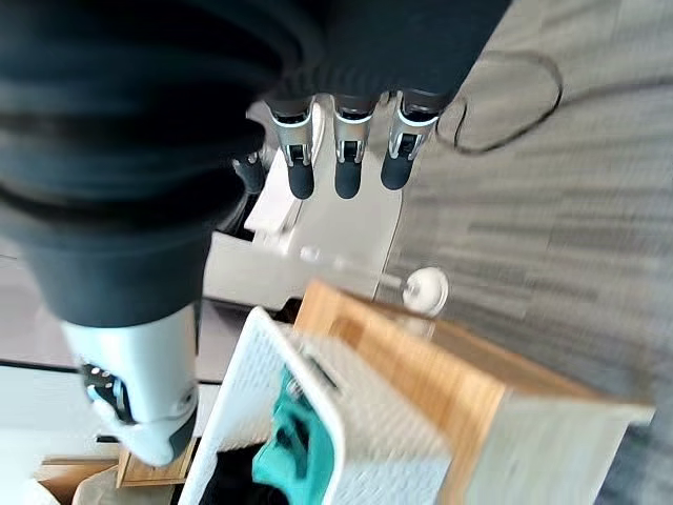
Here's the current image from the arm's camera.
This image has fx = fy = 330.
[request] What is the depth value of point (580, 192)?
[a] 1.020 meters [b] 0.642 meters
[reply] b
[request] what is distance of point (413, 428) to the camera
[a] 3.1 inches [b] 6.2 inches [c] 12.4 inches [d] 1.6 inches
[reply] c
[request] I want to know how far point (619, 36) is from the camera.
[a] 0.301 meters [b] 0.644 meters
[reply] b
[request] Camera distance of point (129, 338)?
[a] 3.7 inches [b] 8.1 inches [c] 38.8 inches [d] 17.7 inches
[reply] a
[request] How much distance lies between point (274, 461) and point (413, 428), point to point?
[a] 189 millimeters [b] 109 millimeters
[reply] a
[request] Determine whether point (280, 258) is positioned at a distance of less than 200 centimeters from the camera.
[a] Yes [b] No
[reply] a
